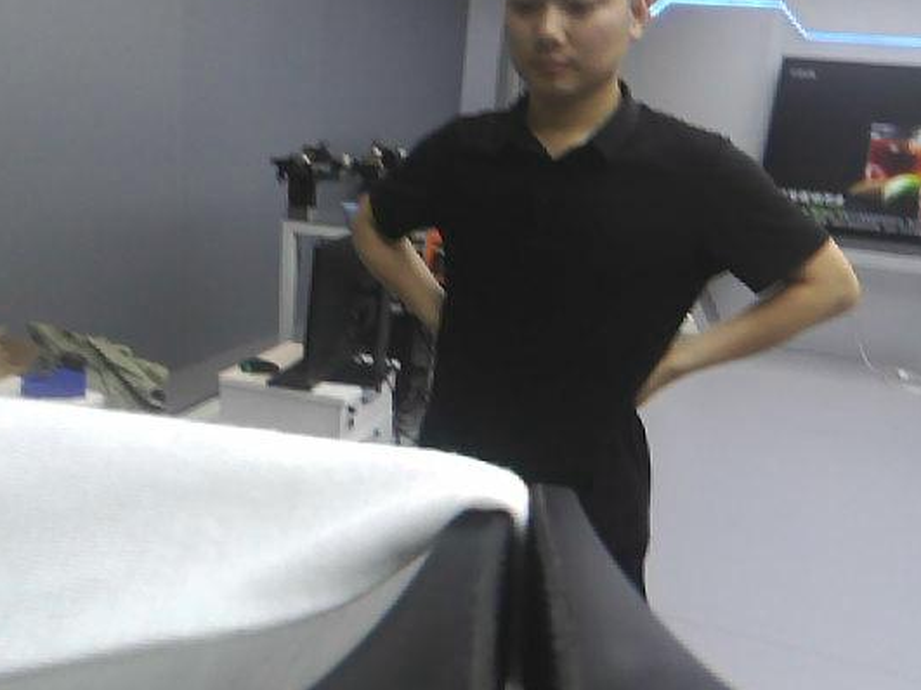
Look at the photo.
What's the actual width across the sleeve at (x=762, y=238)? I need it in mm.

132mm

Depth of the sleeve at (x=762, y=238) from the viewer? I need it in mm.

974mm

